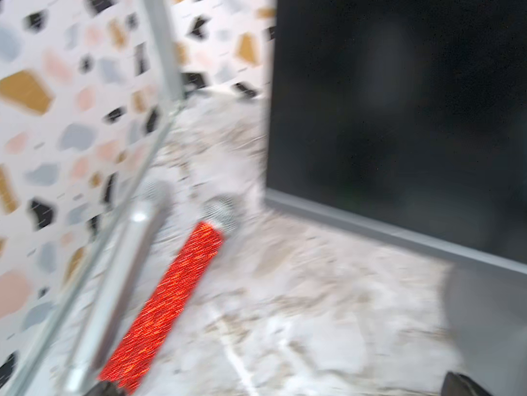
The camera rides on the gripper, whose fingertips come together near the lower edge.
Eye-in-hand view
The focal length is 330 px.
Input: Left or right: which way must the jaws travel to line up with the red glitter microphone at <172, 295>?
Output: left
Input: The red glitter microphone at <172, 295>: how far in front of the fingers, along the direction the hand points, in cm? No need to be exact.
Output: 21
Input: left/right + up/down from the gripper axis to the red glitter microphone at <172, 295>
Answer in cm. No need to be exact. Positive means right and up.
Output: [-12, -15]
